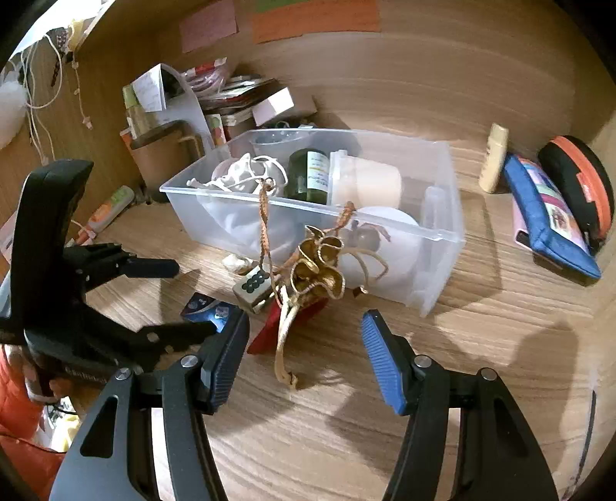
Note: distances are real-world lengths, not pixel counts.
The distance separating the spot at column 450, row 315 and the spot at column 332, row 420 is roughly 114 millimeters.
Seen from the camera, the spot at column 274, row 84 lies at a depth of 323 millimeters.
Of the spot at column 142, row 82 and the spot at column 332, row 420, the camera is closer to the spot at column 332, row 420.
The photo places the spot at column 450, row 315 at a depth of 152 millimeters.
